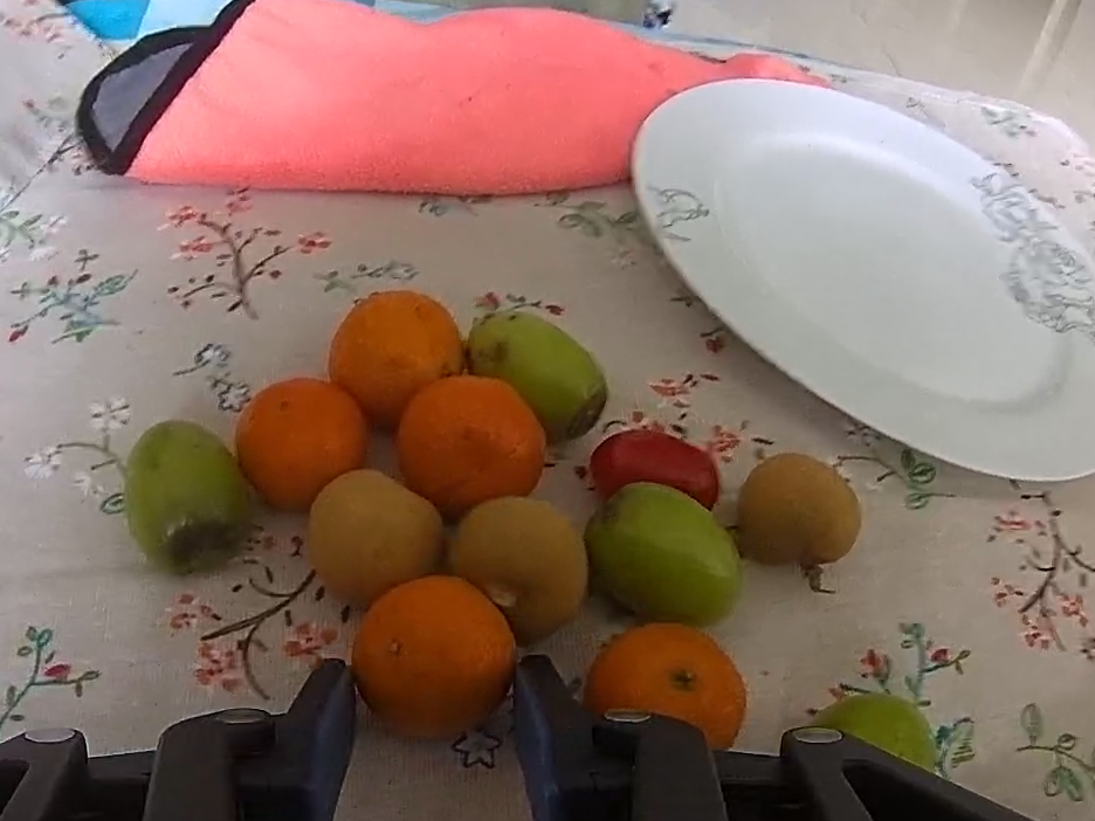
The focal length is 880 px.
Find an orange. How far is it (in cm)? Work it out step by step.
Pixel: (435, 654)
Edge pixels: (371, 709), (495, 606)
Size in pixels = √((495 − 371)² + (709 − 606)²) = 161 px
Real size ≈ 3.1 cm
Distance = focal length × real size / size in pixels = 880 × 3.1 / 161 = 16.9 cm
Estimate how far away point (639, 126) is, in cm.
29.4
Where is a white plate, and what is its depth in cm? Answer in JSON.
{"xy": [870, 253], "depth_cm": 27.6}
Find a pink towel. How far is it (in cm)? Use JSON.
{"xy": [305, 89], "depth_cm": 27.0}
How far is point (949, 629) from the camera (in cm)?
19.2
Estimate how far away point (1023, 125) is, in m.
0.375
